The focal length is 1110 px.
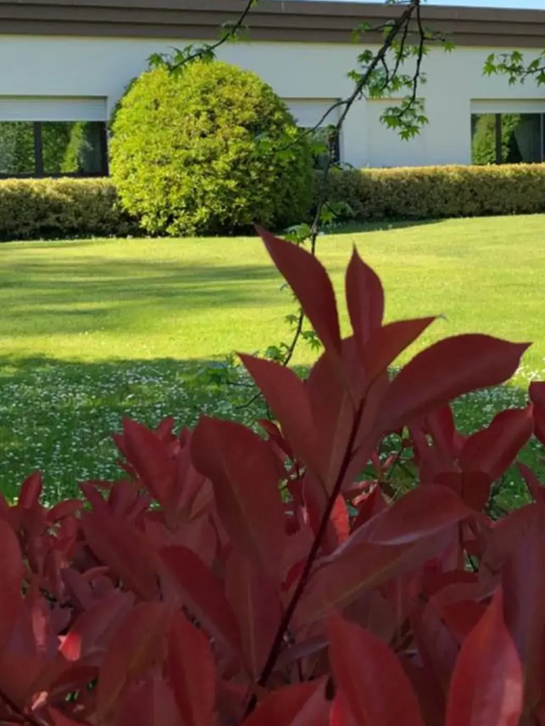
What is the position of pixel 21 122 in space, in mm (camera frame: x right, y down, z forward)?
(-4980, -4792, 22017)

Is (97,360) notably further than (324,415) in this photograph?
Yes

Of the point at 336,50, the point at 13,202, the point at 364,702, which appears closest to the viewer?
the point at 364,702

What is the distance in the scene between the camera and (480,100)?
83.8 feet

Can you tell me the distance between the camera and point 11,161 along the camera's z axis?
22.0 m

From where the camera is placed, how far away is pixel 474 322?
29.6 ft

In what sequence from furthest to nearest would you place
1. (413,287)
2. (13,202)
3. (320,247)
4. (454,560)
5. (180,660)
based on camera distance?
(13,202)
(320,247)
(413,287)
(454,560)
(180,660)

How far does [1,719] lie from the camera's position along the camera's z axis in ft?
2.52

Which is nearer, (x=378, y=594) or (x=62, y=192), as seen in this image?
(x=378, y=594)

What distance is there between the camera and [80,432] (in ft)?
20.3

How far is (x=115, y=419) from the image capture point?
6.40 meters

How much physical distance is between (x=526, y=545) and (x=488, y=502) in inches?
21.4

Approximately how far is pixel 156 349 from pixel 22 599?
25.8 ft

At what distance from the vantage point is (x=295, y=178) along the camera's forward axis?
64.9ft

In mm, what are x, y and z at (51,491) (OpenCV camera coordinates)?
(-1004, 579, 5154)

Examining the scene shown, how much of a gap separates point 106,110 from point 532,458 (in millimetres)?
18790

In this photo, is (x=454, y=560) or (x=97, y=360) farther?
(x=97, y=360)

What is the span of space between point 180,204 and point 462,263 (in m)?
7.61

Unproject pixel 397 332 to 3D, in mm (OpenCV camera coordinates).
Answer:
(70, -17, 617)

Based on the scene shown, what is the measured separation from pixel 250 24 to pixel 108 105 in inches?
134

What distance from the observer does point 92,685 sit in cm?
99

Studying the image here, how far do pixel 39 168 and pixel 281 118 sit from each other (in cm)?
602

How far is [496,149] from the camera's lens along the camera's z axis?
26106 mm
